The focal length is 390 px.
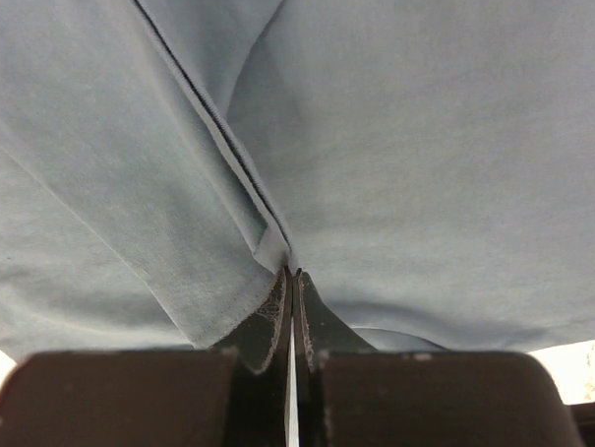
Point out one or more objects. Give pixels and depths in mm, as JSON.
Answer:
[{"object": "cloth", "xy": [270, 236], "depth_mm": 166}]

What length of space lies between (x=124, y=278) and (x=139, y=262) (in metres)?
0.021

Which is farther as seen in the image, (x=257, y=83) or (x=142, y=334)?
(x=142, y=334)

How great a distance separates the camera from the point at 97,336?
0.211 metres

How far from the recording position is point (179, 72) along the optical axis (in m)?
0.145

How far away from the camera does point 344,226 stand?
0.184m

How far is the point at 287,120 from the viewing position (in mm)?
169

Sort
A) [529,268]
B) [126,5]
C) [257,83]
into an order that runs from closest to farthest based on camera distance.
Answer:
[126,5] < [257,83] < [529,268]

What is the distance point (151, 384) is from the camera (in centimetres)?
3.2

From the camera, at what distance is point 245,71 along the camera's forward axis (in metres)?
0.163

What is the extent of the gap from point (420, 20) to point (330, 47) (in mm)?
37

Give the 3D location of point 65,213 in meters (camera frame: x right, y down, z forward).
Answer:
(-0.113, -0.005, 0.186)

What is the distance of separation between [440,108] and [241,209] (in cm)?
9.5

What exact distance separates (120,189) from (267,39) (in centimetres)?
9.3

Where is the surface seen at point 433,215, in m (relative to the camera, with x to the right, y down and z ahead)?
(0.064, -0.004, 0.180)

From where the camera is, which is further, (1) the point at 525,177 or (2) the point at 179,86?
(1) the point at 525,177

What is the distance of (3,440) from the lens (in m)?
0.029

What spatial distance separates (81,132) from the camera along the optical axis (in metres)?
0.169
